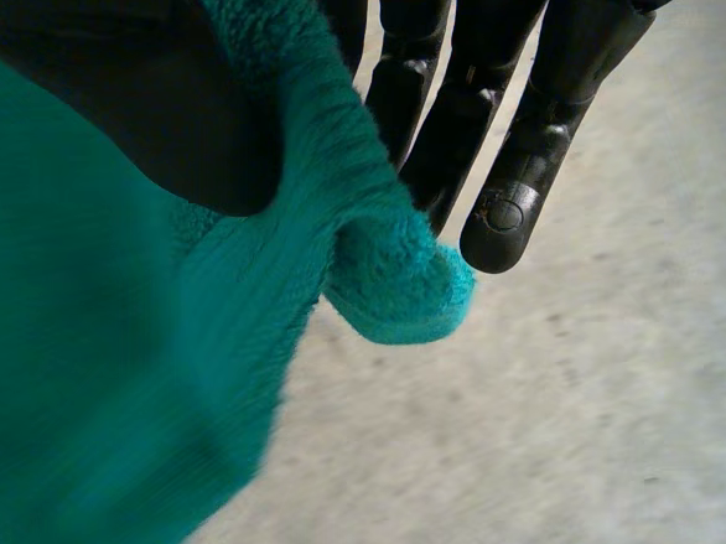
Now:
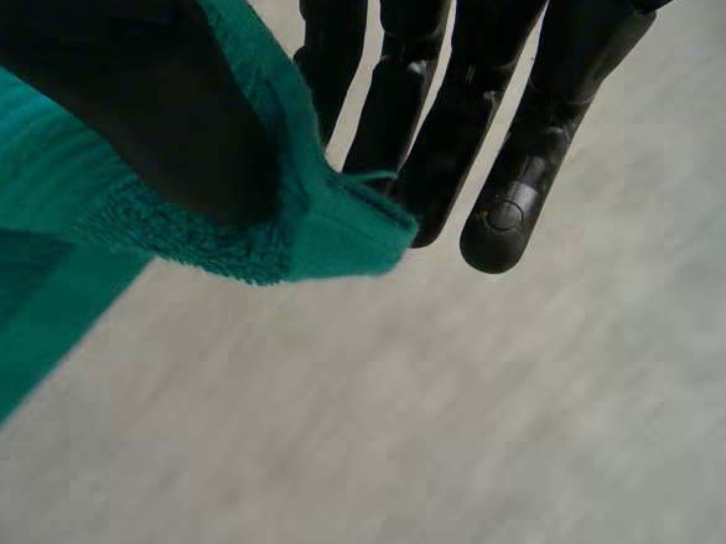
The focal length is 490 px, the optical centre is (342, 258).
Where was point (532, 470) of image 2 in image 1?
out of view
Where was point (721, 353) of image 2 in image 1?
[724, 469]
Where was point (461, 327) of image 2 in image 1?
[472, 424]
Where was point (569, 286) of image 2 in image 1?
[577, 391]
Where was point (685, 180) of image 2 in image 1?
[689, 294]
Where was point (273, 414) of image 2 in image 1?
[285, 498]
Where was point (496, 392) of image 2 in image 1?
[502, 492]
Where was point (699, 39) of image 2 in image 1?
[701, 164]
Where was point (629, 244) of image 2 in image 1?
[635, 353]
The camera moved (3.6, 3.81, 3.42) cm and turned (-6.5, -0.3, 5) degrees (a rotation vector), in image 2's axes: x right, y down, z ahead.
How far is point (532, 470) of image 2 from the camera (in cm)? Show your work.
Same point in image 1: out of view, so can't triangulate
Estimated depth ≈ 57.9 cm
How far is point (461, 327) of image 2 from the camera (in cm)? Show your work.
Same point in image 1: (472, 424)
Lens distortion: small
Corrected for the turn = (472, 424) rotated by (6.5, 0.3, -5) degrees = (482, 353)
Parallax in y = 353 - 327 = 26 px
Pixels from centre = 353 - 258 = 95 px
Depth = (focal length * move down - pixels from centre * move ahead) / parallax = (490 * 3.81 - 95 * 3.42) / 26 = (1866.9 - 324.9) / 26 = 1542 / 26 = 59.3 cm
